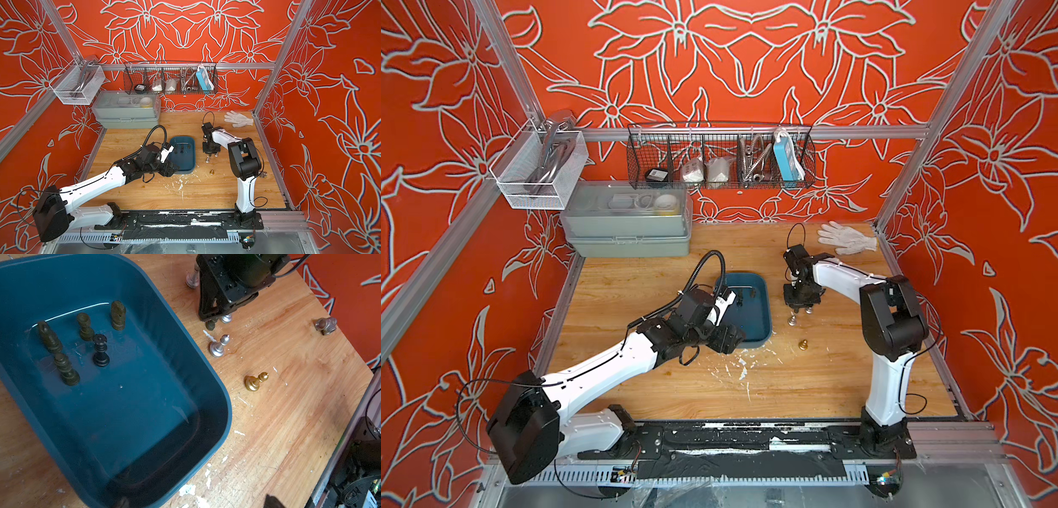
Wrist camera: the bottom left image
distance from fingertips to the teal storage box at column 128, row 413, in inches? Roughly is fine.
around 6in
